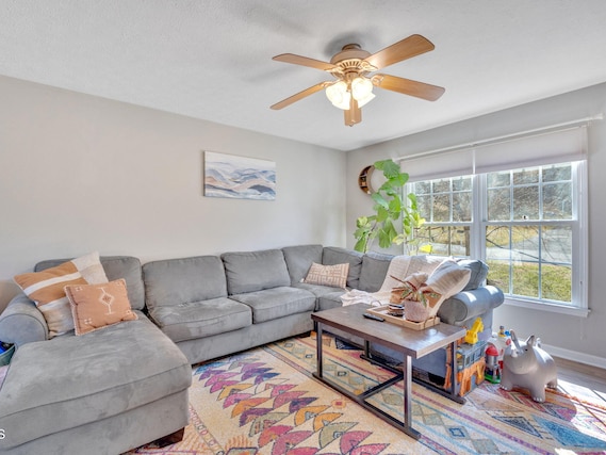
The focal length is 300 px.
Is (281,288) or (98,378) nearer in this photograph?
(98,378)

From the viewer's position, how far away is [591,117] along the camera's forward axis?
2640mm

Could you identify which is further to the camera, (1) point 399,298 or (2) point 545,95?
(2) point 545,95

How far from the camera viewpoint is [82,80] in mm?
2316

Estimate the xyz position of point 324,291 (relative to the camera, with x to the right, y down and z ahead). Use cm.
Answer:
(22, 70, 328)

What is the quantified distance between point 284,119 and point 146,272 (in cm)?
211

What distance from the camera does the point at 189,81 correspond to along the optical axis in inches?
94.0

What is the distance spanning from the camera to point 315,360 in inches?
101

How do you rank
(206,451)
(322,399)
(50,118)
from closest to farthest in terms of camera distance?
1. (206,451)
2. (322,399)
3. (50,118)

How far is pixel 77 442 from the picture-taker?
4.34 ft

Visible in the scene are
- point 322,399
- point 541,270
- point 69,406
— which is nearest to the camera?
point 69,406

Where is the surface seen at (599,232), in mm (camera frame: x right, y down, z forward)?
(2490, 45, 2644)

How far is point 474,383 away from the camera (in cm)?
219

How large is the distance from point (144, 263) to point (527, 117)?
3997mm

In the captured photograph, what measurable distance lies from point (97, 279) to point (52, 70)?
161 cm

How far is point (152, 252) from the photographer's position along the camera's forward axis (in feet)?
9.74

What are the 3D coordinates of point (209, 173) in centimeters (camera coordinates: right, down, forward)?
(-106, -61, 331)

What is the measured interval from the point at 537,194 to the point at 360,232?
183 centimetres

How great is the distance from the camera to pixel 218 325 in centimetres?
242

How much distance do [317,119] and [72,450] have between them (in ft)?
10.5

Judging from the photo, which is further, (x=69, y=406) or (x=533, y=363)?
(x=533, y=363)

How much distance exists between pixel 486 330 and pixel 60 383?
286 centimetres

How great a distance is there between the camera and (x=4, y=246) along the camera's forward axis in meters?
2.24
